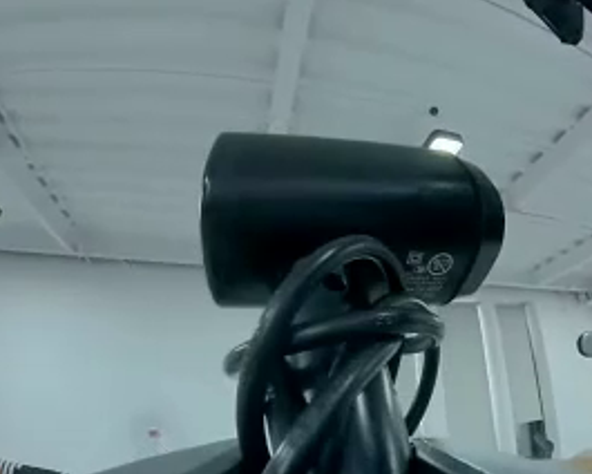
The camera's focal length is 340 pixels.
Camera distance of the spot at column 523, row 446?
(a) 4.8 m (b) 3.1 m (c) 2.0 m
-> (b)
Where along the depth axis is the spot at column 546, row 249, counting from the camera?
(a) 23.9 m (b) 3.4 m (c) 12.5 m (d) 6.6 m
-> (b)
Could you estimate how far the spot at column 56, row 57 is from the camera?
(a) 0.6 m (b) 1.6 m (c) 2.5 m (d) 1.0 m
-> (b)
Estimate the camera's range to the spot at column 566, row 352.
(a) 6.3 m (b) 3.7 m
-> (b)
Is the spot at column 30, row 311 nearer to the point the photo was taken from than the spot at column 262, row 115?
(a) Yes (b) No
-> (b)
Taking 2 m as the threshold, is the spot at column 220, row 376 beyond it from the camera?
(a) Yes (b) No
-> (a)
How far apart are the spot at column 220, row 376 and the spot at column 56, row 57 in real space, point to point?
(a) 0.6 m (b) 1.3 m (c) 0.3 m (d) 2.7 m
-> (d)
